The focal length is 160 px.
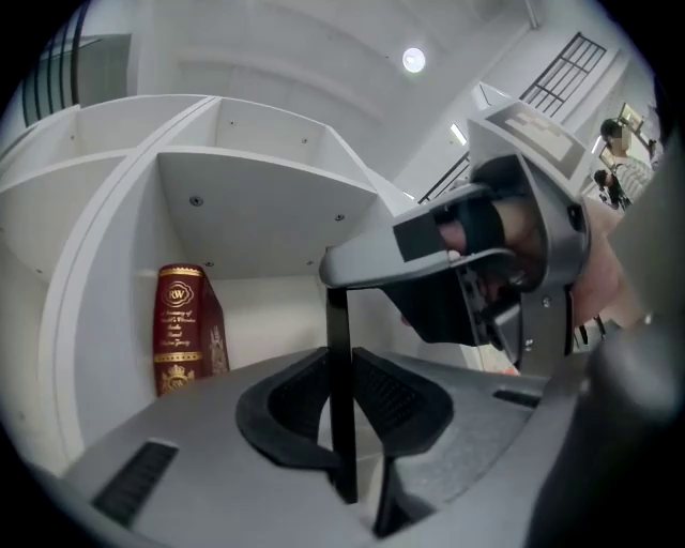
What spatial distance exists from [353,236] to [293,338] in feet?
0.718

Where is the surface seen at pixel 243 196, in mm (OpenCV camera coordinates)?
(-105, -83, 151)

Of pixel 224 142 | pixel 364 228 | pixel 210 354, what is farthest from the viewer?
pixel 224 142

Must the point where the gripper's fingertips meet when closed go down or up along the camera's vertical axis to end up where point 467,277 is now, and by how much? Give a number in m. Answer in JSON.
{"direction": "up", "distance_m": 0.050}

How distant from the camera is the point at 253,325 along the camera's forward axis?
0.868ft

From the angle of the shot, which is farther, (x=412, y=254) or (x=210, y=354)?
(x=210, y=354)

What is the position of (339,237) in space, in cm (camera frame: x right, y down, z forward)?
(-0.1, -6.2, 27.7)

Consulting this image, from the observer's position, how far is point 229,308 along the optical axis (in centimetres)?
25.6

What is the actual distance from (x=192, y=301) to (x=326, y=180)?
18.6 centimetres

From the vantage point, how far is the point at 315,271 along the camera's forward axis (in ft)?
1.189

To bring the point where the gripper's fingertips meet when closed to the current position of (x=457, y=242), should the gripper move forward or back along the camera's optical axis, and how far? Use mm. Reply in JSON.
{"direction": "back", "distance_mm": 43}

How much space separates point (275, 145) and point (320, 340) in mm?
479

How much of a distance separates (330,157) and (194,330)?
15.08 inches

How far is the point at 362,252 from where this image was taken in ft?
0.290

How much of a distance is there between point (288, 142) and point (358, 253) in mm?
430

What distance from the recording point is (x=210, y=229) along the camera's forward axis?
168 mm

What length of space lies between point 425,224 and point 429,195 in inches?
179.24

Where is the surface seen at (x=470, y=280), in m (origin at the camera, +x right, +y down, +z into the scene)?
(0.091, 0.006, 0.096)

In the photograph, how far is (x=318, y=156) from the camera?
1.175 ft

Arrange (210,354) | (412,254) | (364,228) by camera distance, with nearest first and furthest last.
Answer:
(412,254) < (210,354) < (364,228)

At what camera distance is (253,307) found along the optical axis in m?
0.280

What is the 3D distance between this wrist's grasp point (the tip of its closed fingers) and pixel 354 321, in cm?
16.0

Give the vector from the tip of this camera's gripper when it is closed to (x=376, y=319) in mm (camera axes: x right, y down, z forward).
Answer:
(43, 14, 116)

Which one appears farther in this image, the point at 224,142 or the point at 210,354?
the point at 224,142

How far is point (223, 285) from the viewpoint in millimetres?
267

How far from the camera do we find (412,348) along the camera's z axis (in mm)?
176

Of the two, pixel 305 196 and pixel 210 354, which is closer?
pixel 210 354
